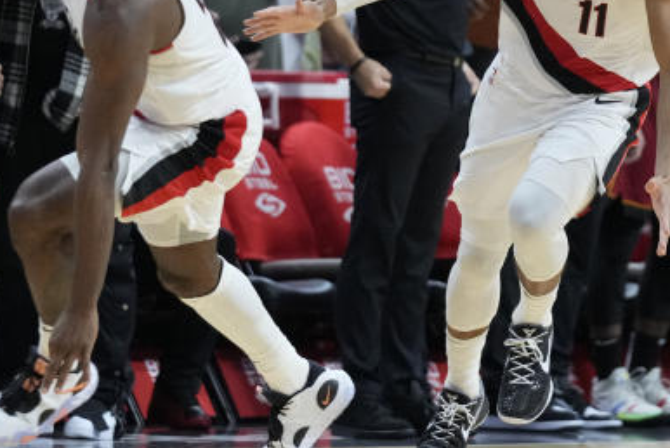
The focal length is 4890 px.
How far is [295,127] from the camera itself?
20.9 meters

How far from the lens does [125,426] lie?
1908 centimetres

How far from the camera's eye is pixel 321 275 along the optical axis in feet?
66.3

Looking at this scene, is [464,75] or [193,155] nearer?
[193,155]

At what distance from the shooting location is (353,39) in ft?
61.0

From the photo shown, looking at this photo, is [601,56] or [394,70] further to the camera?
[394,70]

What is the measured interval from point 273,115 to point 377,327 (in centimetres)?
255

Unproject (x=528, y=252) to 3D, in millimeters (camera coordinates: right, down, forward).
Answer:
(602, 89, 15206)

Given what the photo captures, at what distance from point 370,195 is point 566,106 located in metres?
3.16

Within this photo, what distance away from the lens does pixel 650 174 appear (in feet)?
66.5

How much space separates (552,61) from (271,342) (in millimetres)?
1386

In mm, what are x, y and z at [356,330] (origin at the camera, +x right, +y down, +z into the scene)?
(83, 409, 18727)

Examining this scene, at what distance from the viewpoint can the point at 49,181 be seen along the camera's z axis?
1470 centimetres

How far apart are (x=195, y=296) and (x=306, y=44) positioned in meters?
7.77

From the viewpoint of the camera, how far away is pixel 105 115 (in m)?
13.7

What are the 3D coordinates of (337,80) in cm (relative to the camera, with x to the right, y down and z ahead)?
(1, -63, 2141)

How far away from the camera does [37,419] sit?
15068mm

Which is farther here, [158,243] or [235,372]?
[235,372]

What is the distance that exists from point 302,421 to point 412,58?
4.10 meters

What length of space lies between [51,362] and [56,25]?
5.23 metres

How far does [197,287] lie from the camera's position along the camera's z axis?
14892 mm
